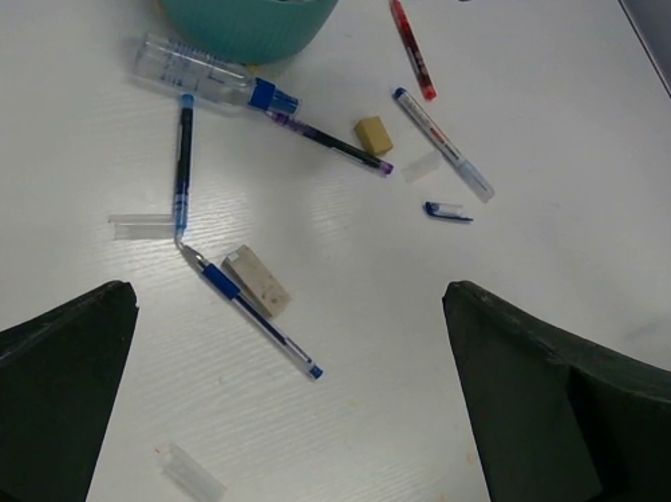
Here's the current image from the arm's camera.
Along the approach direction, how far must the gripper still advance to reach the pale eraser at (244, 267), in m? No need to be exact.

0.14 meters.

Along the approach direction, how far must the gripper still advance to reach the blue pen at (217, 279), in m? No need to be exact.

0.12 meters.

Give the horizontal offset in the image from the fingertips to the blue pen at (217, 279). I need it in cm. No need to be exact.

6 centimeters left.

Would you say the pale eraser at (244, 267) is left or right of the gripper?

Left.

